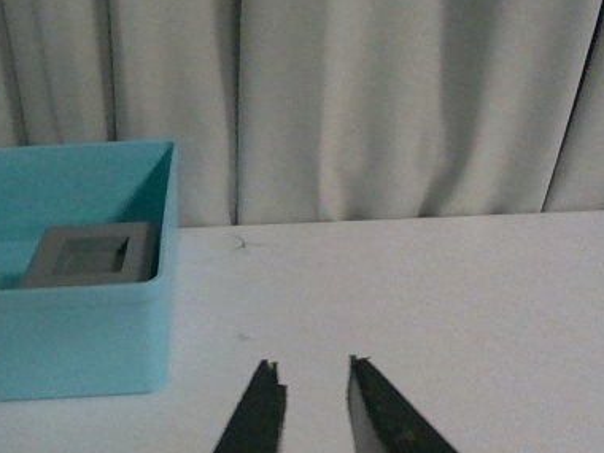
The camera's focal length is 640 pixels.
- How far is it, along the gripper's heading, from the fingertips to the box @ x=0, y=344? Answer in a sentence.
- To be level with the box @ x=0, y=344, the gripper must still advance 0.246 m.
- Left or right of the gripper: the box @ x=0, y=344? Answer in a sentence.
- To reach the box @ x=0, y=344, the hand has to go left.
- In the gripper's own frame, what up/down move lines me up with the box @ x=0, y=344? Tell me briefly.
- Move 0.202 m down.
